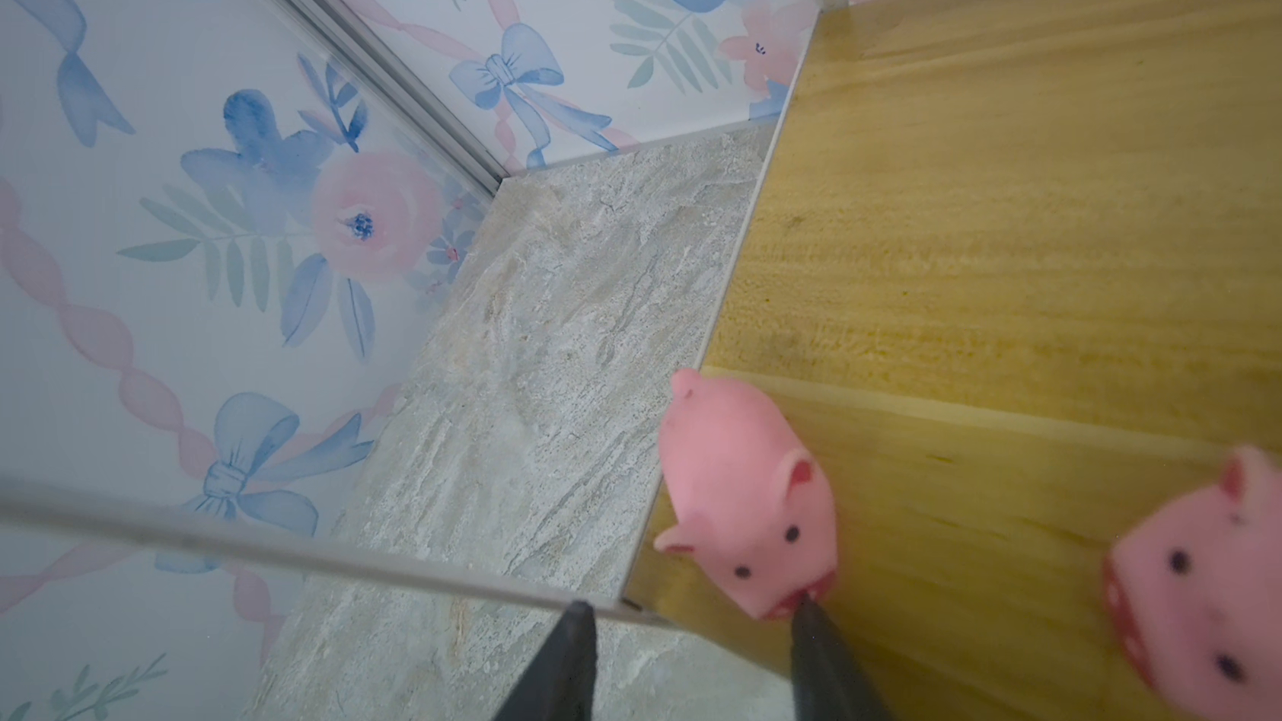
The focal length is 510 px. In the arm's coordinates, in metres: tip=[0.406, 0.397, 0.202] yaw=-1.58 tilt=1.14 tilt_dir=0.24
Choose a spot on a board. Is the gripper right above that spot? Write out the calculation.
Board: at (1068, 197)
Spot straight below the gripper: (728, 641)
Error right in the picture: about 0.090 m
Error up in the picture: about 0.078 m
Picture right, in the arm's axes = (cos(yaw), sin(yaw)) = (cos(-1.58), sin(-1.58)) = (-0.009, -1.000)
Picture up, in the arm's axes = (-sin(yaw), cos(yaw)) = (1.000, -0.009)
Move = error right * picture right + error up * picture up = 0.090 * (-0.009, -1.000) + 0.078 * (1.000, -0.009) = (0.077, -0.091) m
New position = tip + move = (0.406, 0.397) + (0.077, -0.091) = (0.483, 0.306) m
Length of the move = sqrt(0.077^2 + (-0.091)^2) = 0.119 m
Lined up (within 0.02 m)? 0.119 >= 0.02, so no
